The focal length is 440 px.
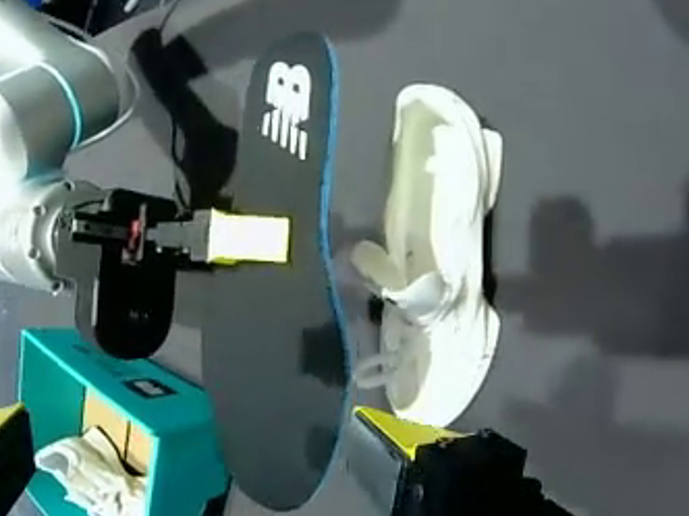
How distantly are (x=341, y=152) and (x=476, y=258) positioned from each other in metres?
0.215

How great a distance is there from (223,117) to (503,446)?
578 millimetres

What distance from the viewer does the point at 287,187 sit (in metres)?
0.218

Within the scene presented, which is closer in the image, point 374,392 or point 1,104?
point 1,104

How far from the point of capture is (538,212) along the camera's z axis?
383 millimetres

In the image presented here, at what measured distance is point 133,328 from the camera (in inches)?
10.05

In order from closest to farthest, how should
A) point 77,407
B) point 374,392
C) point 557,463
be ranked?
point 557,463 → point 374,392 → point 77,407

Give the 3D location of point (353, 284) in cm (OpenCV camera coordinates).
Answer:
(1.0, 2.8, 46.5)

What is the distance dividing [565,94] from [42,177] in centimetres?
49.3

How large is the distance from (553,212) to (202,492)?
49.2cm

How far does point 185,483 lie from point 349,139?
43.3 cm

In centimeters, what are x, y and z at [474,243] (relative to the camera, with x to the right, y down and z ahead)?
(10.1, -1.1, 32.9)

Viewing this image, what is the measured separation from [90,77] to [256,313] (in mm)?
298

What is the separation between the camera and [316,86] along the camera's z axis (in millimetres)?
214

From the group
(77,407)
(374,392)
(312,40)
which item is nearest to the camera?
(312,40)

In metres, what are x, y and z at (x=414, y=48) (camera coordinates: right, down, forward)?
(0.089, -0.225, 0.444)

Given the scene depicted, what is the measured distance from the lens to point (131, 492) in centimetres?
50.4

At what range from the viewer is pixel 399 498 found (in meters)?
0.080

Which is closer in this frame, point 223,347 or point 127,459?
point 223,347

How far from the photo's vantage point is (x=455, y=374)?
35.1 cm

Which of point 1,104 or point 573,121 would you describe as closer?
point 1,104

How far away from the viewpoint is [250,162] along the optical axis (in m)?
0.232

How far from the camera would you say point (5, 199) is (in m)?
0.294
